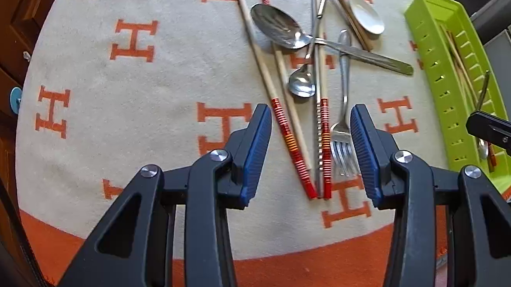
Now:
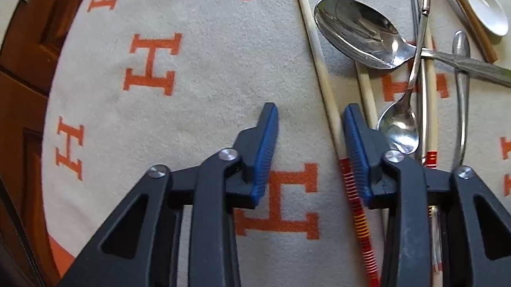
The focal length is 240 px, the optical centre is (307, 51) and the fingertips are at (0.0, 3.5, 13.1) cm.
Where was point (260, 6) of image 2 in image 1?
[213, 6]
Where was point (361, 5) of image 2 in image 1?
[278, 10]
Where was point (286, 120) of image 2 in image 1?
[231, 76]
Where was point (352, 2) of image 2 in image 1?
[273, 8]
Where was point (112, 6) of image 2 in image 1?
out of view
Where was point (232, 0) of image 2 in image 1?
[194, 1]
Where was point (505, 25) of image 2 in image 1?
[382, 28]
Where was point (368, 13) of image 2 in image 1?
[282, 15]
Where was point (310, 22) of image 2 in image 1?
[247, 18]
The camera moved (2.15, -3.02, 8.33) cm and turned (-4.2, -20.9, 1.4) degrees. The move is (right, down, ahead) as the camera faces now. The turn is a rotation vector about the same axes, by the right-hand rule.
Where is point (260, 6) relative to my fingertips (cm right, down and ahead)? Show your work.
In image 1: (213, 6)
Lens distortion: too large to triangulate
Estimated depth ≈ 15.9 cm
Right of the camera = (x − centre x) × depth ÷ focal length = (260 − 307) × 15.9 ÷ 240 = -3.1 cm
Down from the camera = (y − centre y) × depth ÷ focal length = (6 − 51) × 15.9 ÷ 240 = -3.0 cm
From the fingertips = (right, down, depth) − fingertips = (-3.1, -3.0, 15.9) − (0.0, 3.5, 13.1) = (-3.1, -6.5, 2.8) cm
Would closing now pinch that exact spot? no
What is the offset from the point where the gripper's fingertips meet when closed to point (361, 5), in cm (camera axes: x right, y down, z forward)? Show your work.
In image 1: (278, 10)
Lens distortion: small
With the camera's turn undone = (278, 10) rotated by (4.2, 20.9, -1.4) degrees = (366, -10)
Disparity in y = -10 − 5 = -15 px
Pixels from centre = -10 − 51 = -61 px
Depth = (focal length × move down − pixels from centre × move ahead) ÷ disparity = (240 × (-3.02) − (-61) × 8.33) ÷ (-15) = (-724.8 − (-508.13)) ÷ (-15) = -216.67 ÷ (-15) = 14.4 cm
Right of the camera ≈ 3.4 cm
Down from the camera ≈ -2.9 cm
From the fingertips = (right, down, depth) − fingertips = (3.4, -2.9, 14.4) − (0.0, 3.5, 13.1) = (3.4, -6.4, 1.3) cm
Would closing now pinch that exact spot? no
